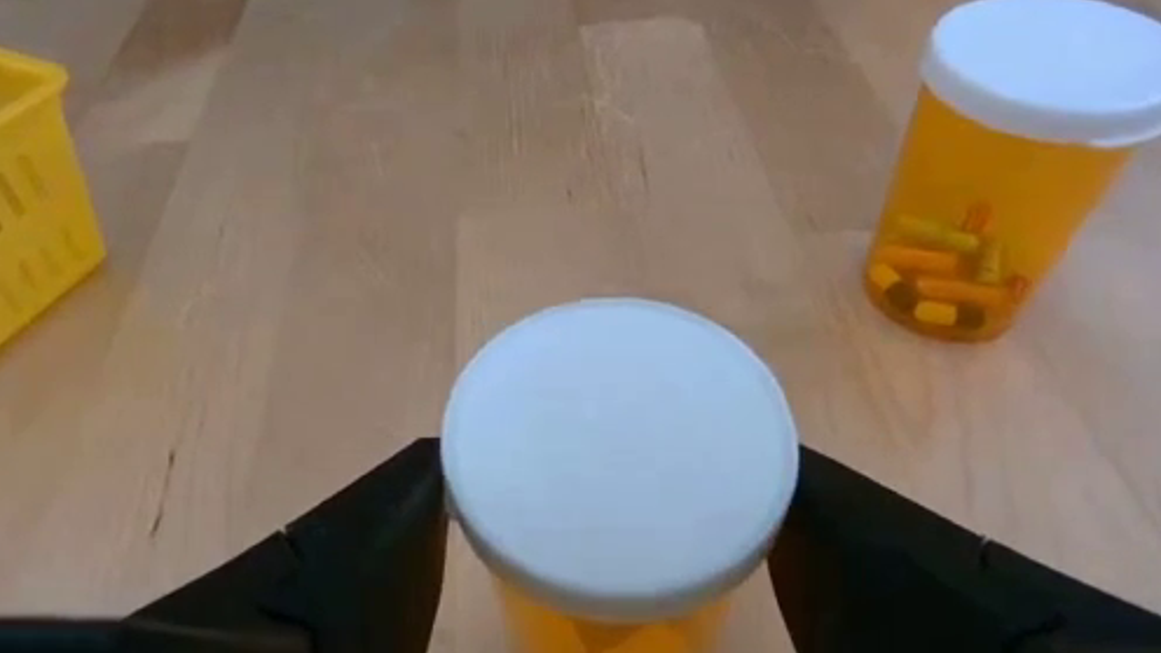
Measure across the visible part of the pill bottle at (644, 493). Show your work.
Physical span ≈ 4.0 cm
Opposite edges: (488, 563), (794, 426)
Span in pixels = √((794 − 488)² + (563 − 426)²) = 335 px
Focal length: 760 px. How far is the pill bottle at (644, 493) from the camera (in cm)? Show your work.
Distance = focal length × physical span ÷ span in pixels = 760 × 4.0 ÷ 335 = 9.1 cm
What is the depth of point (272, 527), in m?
0.16
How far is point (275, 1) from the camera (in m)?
0.33
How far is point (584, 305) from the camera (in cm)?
10.9
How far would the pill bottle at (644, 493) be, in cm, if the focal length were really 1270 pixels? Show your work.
Distance = focal length × physical span ÷ span in pixels = 1270 × 4.0 ÷ 335 = 15.2 cm
